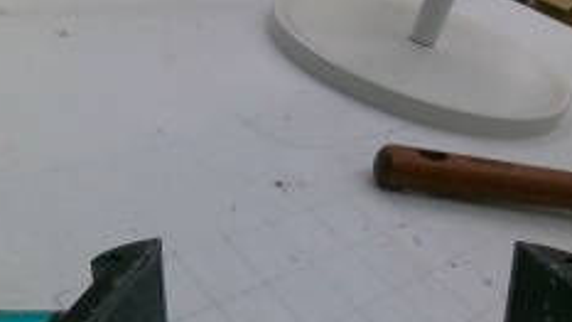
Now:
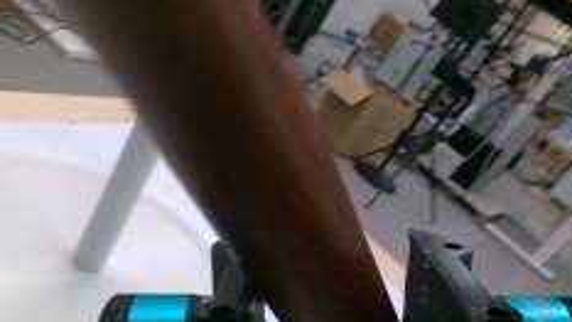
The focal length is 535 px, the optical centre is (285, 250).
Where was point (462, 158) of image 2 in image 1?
out of view
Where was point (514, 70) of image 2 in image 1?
out of view
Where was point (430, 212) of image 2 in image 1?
out of view
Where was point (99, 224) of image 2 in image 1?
out of view
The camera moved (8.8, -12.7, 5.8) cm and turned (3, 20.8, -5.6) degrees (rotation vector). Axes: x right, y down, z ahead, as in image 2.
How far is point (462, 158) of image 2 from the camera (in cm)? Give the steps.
Match in image 1: out of view, so can't triangulate
Depth ≈ 337.5 cm
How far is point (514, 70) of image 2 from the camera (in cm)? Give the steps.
Match in image 1: out of view, so can't triangulate
Depth ≈ 367.1 cm
